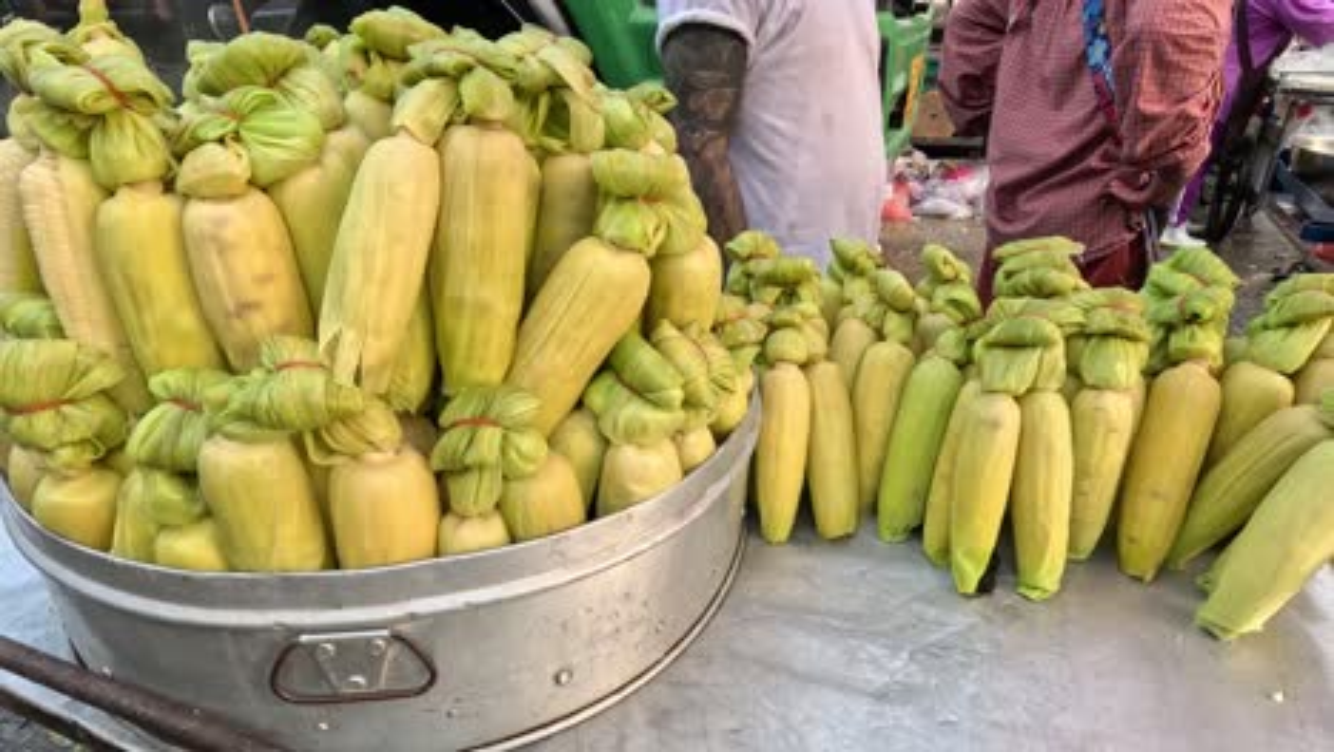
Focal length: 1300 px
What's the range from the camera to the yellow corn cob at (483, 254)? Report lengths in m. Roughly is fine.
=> Approximately 0.86 metres.
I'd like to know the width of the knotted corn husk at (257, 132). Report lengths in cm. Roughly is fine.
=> Approximately 6 centimetres.
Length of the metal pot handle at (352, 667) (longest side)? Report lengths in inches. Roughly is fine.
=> Approximately 4 inches.
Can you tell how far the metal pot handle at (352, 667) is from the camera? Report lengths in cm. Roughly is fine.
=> Approximately 82 centimetres.
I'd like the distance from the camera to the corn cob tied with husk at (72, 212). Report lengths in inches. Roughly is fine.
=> Approximately 34 inches.
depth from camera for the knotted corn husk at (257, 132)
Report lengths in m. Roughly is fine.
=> Approximately 0.84 metres.
